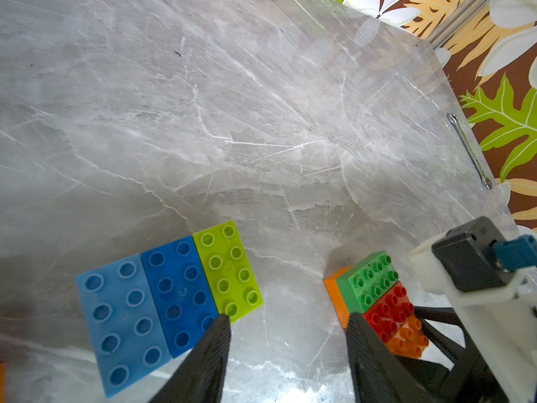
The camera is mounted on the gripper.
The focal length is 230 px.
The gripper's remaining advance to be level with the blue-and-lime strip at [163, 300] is 0.036 m.
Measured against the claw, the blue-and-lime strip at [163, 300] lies left.
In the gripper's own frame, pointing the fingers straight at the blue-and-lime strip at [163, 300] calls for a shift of 0.077 m left and 0.027 m down.
